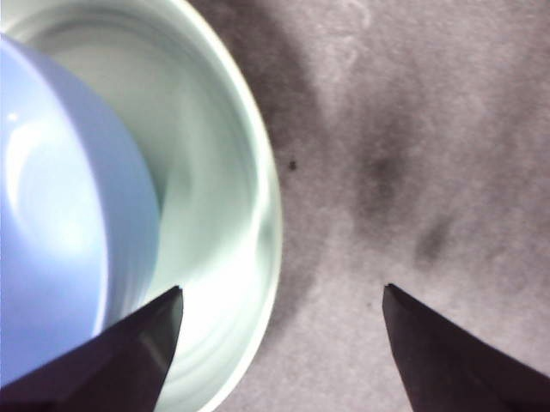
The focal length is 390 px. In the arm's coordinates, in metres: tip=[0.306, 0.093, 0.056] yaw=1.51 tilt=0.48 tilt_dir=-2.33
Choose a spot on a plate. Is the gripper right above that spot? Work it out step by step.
Plate: pixel (149, 56)
Spot straight below the gripper: (312, 276)
Offset right in the image ≈ -0.067 m
Offset up in the image ≈ 0.087 m
Image right, in the arm's axes = (cos(yaw), sin(yaw)) = (cos(1.51), sin(1.51)) = (0.061, 0.998)
Image up, in the arm's axes = (-sin(yaw), cos(yaw)) = (-0.998, 0.061)
Move = offset right × image right + offset up × image up = -0.067 × (0.061, 0.998) + 0.087 × (-0.998, 0.061) = (-0.091, -0.062) m
Target = tip + move = (0.306, 0.093) + (-0.091, -0.062) = (0.215, 0.031) m
Distance to move = √((-0.091)² + (-0.062)²) = 0.110 m
Lined up (within 0.02 m)? 0.110 ≥ 0.02, so no
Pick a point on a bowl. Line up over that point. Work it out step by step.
Bowl: pixel (81, 208)
Spot straight below the gripper: (312, 276)
Offset right in the image ≈ -0.108 m
Offset up in the image ≈ 0.024 m
Image right, in the arm's axes = (cos(yaw), sin(yaw)) = (cos(1.51), sin(1.51)) = (0.061, 0.998)
Image up, in the arm's axes = (-sin(yaw), cos(yaw)) = (-0.998, 0.061)
Move = offset right × image right + offset up × image up = -0.108 × (0.061, 0.998) + 0.024 × (-0.998, 0.061) = (-0.031, -0.106) m
Target = tip + move = (0.306, 0.093) + (-0.031, -0.106) = (0.275, -0.013) m
Distance to move = √((-0.031)² + (-0.106)²) = 0.110 m
Lined up before moving (within 0.02 m)? 0.110 ≥ 0.02, so no
